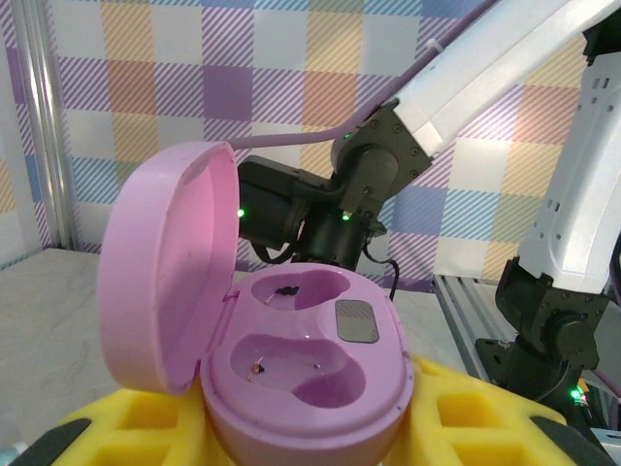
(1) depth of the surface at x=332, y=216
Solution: 31.1 cm.
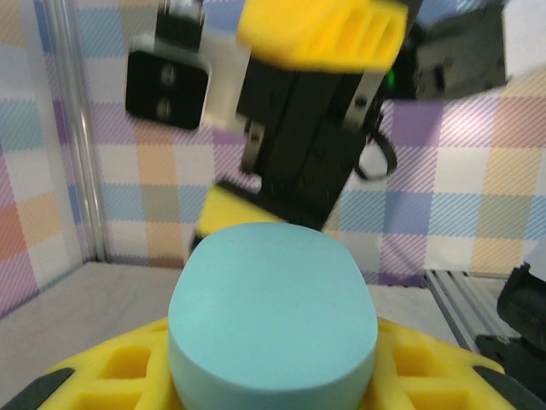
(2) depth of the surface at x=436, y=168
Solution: 63.3 cm.
